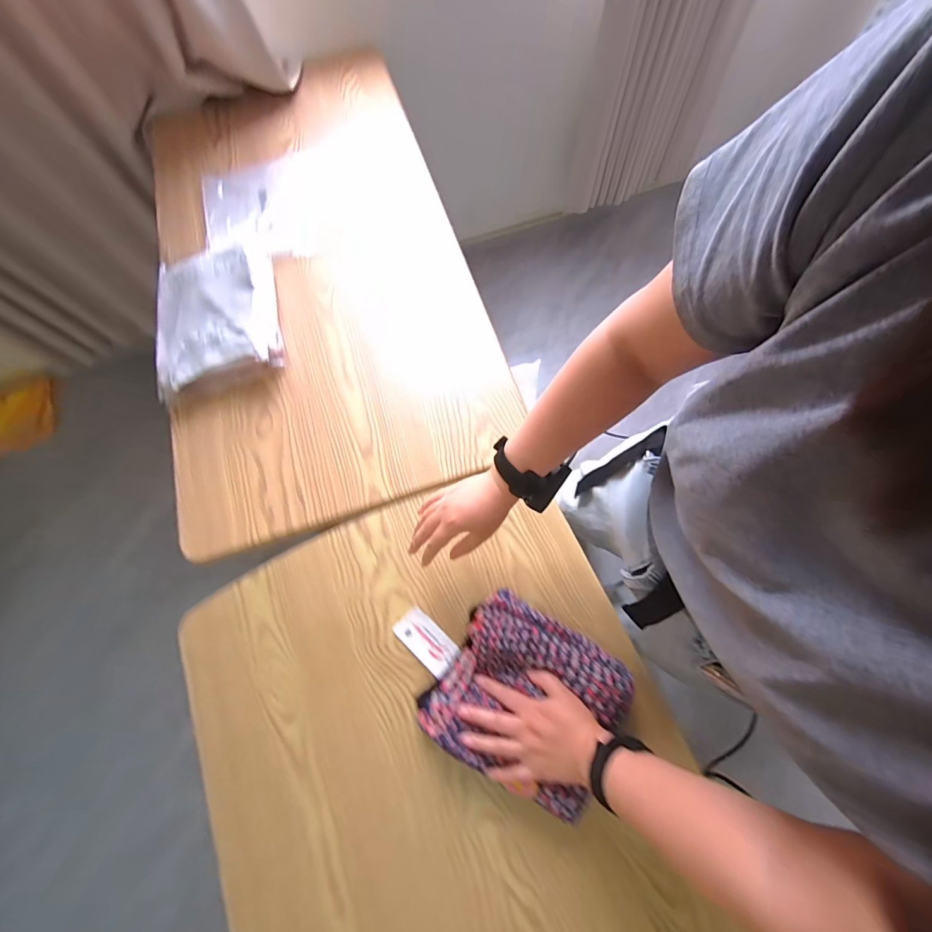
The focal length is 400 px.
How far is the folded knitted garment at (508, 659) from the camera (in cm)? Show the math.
Edges: (417, 696), (588, 799)
True size ~ 24.8 cm
Apparent size = sqrt((588 - 417)**2 + (799 - 696)**2) = 200 px
Depth = focal length * true size / apparent size = 400 * 24.8 / 200 = 49.6 cm
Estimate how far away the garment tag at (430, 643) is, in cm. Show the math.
Edges: (403, 616), (450, 666)
True size ~ 9.6 cm
Apparent size = sqrt((450 - 403)**2 + (666 - 616)**2) = 69 px
Depth = focal length * true size / apparent size = 400 * 9.6 / 69 = 55.7 cm
